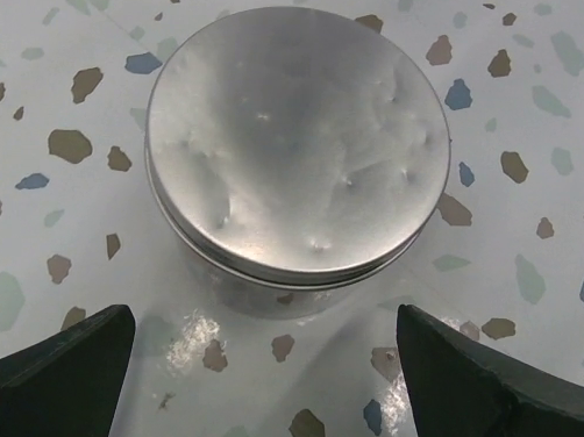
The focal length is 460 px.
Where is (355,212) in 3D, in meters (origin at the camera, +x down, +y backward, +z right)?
(-0.001, -0.113, 0.016)

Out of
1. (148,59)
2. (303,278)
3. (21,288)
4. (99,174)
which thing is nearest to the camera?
(303,278)

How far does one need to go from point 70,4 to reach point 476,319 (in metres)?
0.225

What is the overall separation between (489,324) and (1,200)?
19.4 centimetres

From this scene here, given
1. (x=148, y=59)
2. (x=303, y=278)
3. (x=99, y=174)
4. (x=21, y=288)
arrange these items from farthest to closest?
(x=148, y=59)
(x=99, y=174)
(x=21, y=288)
(x=303, y=278)

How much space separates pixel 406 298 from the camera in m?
0.175

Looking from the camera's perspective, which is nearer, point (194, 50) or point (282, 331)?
point (194, 50)

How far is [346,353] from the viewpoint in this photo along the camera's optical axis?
6.47 inches

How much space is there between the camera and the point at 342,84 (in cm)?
12.7

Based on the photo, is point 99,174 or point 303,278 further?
point 99,174

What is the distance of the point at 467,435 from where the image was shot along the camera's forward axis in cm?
9.2

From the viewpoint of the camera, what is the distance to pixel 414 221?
0.375 feet

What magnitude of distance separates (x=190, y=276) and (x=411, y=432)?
3.85 inches

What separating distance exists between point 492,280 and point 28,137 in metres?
0.196

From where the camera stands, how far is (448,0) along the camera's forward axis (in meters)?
0.240

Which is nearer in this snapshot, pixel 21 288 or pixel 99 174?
pixel 21 288

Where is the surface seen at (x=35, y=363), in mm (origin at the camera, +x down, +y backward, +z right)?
(30, -93, -54)

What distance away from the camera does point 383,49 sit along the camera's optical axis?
0.440ft

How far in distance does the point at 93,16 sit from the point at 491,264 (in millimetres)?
207

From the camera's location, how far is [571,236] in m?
0.194

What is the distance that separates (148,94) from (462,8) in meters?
0.165

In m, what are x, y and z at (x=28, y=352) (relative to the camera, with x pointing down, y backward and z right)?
(0.030, -0.099, -0.059)

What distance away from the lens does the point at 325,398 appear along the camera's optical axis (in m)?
0.157
